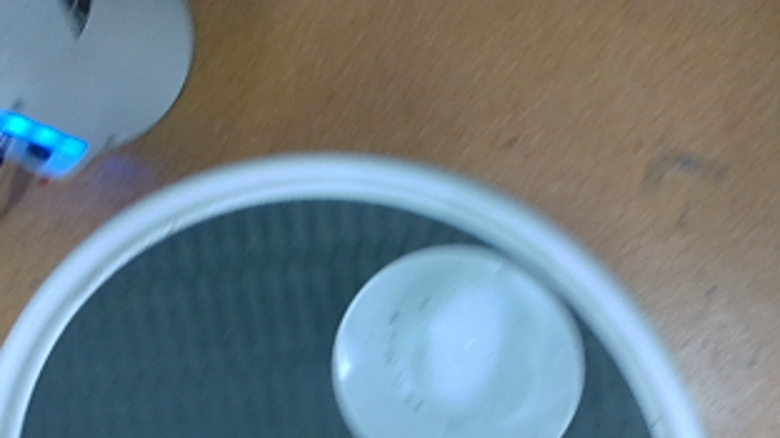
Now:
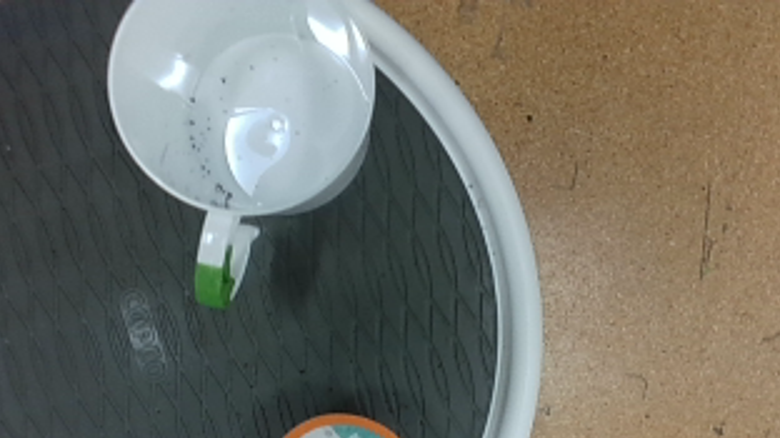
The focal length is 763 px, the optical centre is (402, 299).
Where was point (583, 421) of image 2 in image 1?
out of view
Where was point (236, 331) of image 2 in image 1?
out of view
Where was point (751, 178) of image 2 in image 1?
out of view
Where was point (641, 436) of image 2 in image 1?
out of view
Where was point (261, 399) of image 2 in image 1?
out of view
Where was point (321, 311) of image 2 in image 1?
out of view
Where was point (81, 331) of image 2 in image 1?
out of view
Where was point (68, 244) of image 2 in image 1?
[271, 421]
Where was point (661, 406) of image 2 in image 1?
out of view
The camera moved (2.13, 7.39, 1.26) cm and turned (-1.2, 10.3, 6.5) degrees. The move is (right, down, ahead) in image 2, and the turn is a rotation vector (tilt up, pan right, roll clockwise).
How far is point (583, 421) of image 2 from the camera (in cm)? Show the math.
Same point in image 1: out of view, so can't triangulate
Depth by eye: about 47.9 cm
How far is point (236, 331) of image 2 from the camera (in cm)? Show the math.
Same point in image 1: out of view, so can't triangulate
Depth by eye: about 29.4 cm
